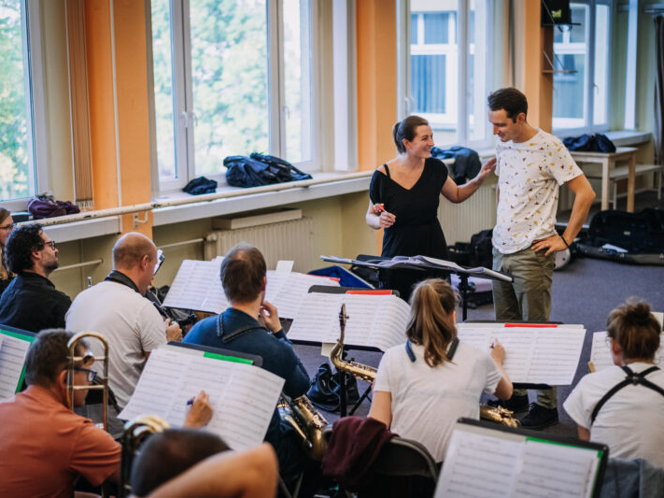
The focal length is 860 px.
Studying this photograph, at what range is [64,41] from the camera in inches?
203

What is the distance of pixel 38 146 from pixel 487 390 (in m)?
3.42

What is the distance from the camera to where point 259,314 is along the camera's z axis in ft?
10.6

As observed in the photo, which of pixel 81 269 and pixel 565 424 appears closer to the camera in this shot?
pixel 565 424

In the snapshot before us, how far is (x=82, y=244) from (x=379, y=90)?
2.91 metres

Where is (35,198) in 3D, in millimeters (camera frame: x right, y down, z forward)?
(-1743, -296, 5089)

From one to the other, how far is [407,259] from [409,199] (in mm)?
553

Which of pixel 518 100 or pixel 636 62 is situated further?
pixel 636 62

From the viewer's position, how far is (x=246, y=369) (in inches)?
100

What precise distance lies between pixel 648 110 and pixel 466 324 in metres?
9.12

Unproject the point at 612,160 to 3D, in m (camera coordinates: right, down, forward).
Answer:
(2.92, -0.92, 8.94)

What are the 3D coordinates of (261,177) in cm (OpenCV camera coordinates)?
(-51, -53, 633)

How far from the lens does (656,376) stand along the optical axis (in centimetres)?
260

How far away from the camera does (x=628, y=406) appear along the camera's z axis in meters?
2.57

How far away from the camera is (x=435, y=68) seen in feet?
28.0

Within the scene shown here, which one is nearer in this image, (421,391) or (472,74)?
(421,391)

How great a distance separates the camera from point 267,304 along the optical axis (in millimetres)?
3266

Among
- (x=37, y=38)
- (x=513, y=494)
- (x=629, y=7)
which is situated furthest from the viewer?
(x=629, y=7)

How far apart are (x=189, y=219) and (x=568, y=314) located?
2838 millimetres

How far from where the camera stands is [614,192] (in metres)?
9.94

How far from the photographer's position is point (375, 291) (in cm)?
353

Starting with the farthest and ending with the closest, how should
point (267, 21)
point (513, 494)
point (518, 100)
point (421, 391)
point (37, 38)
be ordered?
point (267, 21) > point (37, 38) > point (518, 100) > point (421, 391) > point (513, 494)

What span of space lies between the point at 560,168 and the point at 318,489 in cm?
187
